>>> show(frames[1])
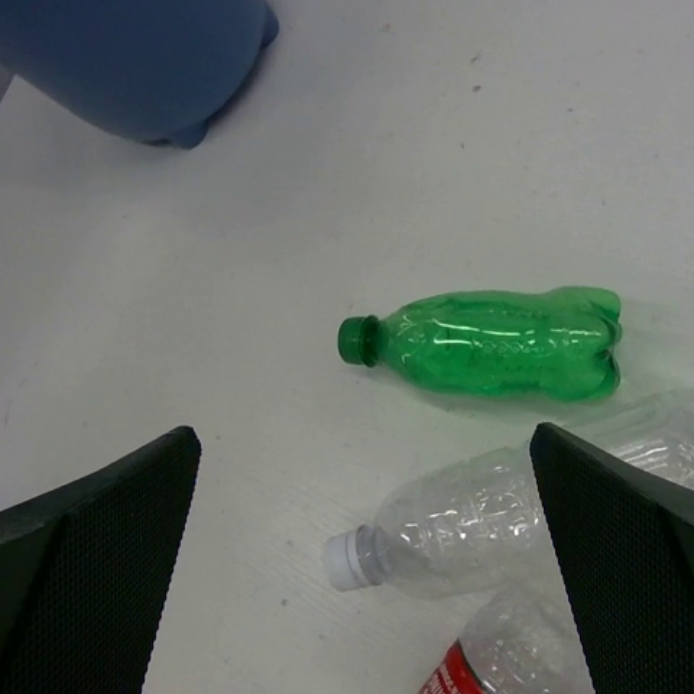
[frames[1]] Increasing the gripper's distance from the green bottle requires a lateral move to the left.
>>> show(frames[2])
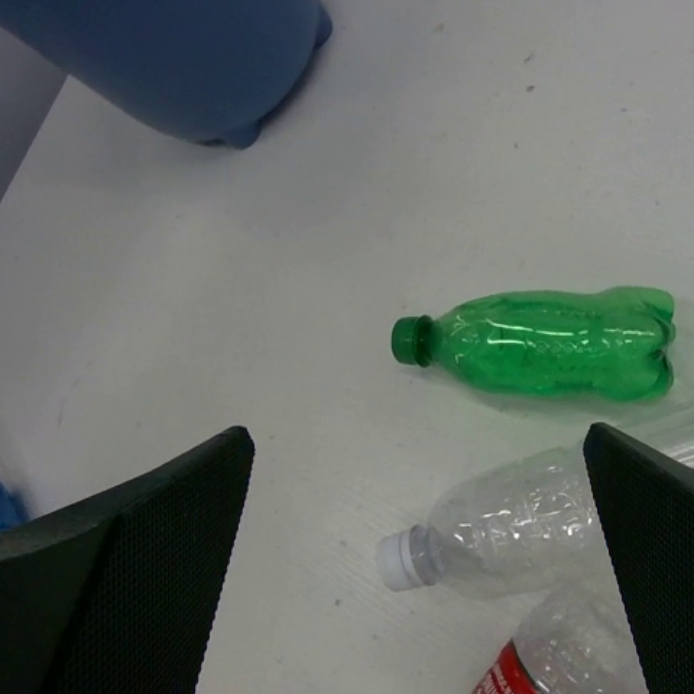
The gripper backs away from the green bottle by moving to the left.
